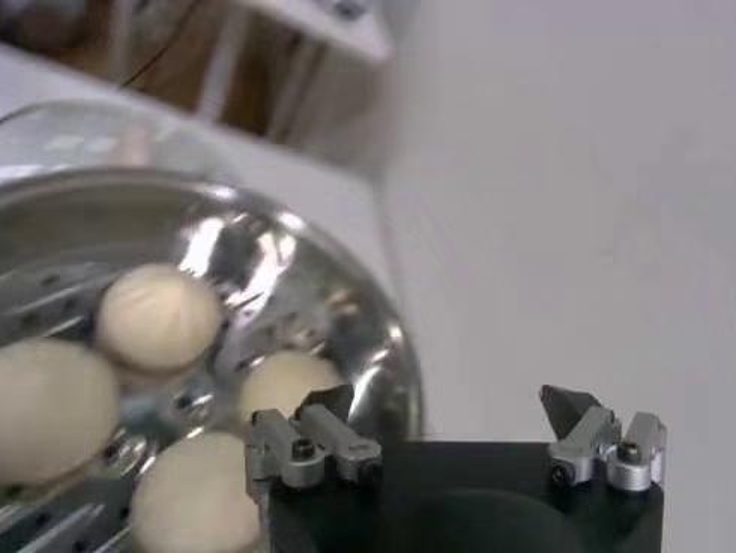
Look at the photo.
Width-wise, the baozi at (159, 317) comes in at 76 millimetres.
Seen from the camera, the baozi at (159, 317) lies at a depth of 336 millimetres.
